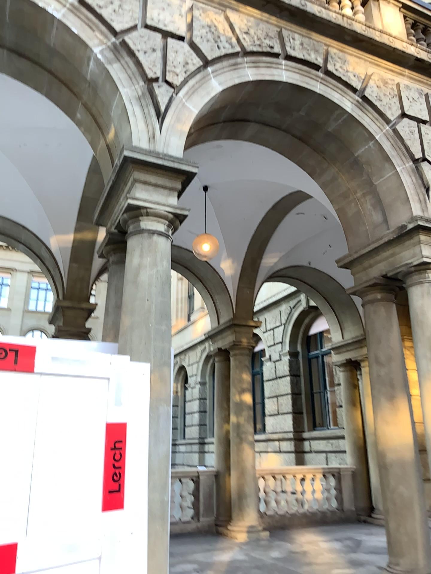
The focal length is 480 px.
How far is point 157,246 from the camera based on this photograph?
144 inches

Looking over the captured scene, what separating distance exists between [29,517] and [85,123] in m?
3.61

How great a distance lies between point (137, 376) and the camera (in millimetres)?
3092

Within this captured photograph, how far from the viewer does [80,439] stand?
2781 mm

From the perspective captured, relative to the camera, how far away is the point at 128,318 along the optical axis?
3.48 metres

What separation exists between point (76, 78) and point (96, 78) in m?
0.38

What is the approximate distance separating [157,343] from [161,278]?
51 cm

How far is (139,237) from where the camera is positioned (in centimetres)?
379

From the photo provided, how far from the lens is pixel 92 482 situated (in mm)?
2771

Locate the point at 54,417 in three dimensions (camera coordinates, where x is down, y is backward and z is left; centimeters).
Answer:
(77, -269, 91)

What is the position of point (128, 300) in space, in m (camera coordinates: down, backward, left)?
(0.15, -3.55, 0.64)

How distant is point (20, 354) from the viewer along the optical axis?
2.64 meters

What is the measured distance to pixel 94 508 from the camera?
2.74 meters

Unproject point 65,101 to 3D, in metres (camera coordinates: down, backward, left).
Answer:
(-1.77, -4.69, 1.47)

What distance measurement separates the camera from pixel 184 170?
3826mm
